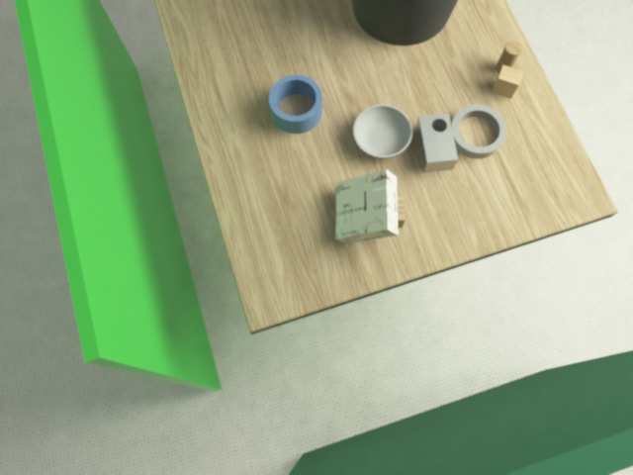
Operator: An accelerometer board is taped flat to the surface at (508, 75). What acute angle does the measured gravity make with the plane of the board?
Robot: 88 degrees
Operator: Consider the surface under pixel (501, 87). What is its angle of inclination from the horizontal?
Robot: 90 degrees
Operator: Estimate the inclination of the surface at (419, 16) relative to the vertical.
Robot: 4 degrees
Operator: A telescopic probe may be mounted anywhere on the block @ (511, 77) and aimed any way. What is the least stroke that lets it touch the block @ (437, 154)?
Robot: 11.7 centimeters
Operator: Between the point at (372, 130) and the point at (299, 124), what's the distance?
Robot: 14.0 centimeters
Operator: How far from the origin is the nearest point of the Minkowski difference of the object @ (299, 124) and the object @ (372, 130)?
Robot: 6.8 centimeters
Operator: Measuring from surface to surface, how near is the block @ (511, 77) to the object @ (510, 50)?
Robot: 1.3 centimeters
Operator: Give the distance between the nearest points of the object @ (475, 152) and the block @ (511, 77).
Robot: 4.8 centimeters
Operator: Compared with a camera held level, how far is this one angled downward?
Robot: 72 degrees
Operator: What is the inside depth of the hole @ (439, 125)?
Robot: 3.0 centimeters
